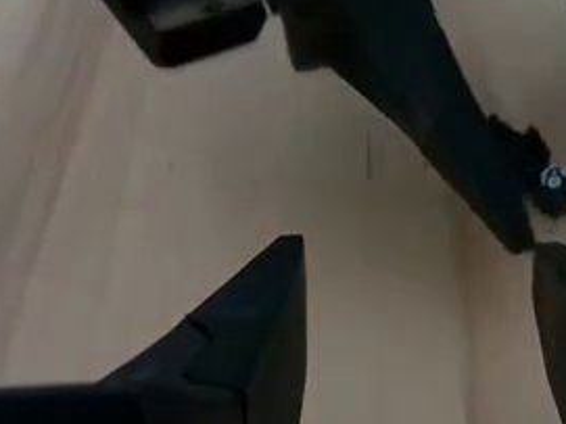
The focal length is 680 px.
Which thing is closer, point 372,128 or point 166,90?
point 372,128

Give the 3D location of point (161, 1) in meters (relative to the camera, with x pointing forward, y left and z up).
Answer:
(0.151, 0.026, 0.046)

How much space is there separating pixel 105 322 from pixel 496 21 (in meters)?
0.15

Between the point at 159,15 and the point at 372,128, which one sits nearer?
the point at 159,15

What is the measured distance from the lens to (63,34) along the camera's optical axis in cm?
24.5

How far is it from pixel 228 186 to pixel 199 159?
1.4cm

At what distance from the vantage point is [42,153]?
21.6cm

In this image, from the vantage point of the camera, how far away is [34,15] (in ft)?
0.83

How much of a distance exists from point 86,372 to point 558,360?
0.12m

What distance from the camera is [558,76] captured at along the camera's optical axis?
0.20 meters

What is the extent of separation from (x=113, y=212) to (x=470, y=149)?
109 mm

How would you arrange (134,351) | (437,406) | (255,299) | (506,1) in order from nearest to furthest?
(255,299) → (437,406) → (134,351) → (506,1)

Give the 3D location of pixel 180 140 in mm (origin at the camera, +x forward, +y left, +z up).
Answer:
(210, 30, 22)

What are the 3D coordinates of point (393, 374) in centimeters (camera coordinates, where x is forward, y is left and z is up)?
(16.0, -2.6, -3.8)

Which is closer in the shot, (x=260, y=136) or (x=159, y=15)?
(x=159, y=15)

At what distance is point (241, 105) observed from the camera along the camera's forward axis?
21.4 centimetres

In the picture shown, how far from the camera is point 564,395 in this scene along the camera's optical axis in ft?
0.30

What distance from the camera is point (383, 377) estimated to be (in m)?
0.16

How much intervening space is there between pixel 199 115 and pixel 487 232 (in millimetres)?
95

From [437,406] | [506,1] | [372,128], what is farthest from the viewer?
[506,1]

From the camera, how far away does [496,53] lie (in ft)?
0.69

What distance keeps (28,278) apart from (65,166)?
0.121ft

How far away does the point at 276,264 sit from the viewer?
0.10m
